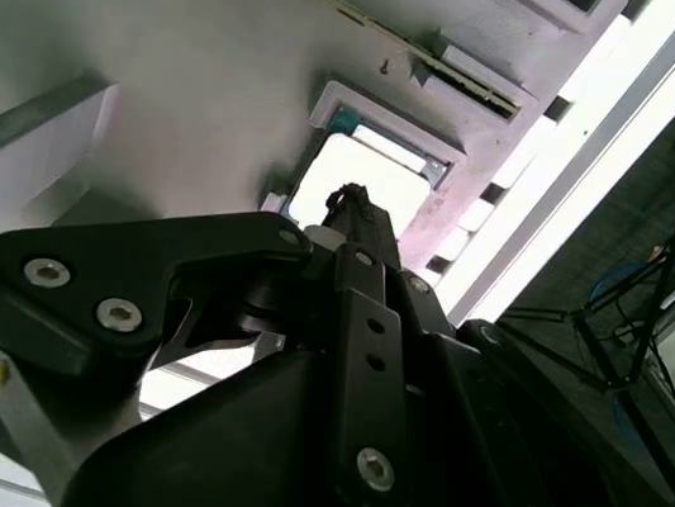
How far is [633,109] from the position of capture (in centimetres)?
19.1

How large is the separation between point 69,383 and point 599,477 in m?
0.089

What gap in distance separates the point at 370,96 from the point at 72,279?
0.129 metres

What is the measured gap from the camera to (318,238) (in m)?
0.134

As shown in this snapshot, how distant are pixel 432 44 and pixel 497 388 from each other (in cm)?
12.4

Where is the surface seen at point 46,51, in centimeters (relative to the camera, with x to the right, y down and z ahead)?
(-10.6, -7.3, 17.7)

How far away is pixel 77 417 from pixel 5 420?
0.017 metres

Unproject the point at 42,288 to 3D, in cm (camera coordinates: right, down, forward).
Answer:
(-4.2, 0.5, 7.0)

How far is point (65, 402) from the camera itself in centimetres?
6.9

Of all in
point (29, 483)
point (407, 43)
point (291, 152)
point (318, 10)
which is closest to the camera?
point (407, 43)

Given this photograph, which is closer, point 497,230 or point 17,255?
point 17,255

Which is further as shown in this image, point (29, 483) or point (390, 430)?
point (29, 483)

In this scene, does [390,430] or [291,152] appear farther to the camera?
[291,152]

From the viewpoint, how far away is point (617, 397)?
37.07 inches

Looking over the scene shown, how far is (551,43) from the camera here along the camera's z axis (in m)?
0.173

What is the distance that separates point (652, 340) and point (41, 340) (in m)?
1.346

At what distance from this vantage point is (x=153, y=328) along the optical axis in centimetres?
7.4

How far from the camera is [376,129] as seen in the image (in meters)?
0.177

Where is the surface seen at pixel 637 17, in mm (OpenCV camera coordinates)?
(103, -81, 175)

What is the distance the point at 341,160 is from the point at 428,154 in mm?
32

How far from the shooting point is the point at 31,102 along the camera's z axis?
14.9 centimetres

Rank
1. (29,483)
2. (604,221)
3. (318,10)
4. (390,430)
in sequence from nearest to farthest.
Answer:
1. (390,430)
2. (318,10)
3. (29,483)
4. (604,221)

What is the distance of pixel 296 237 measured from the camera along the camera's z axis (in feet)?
0.396
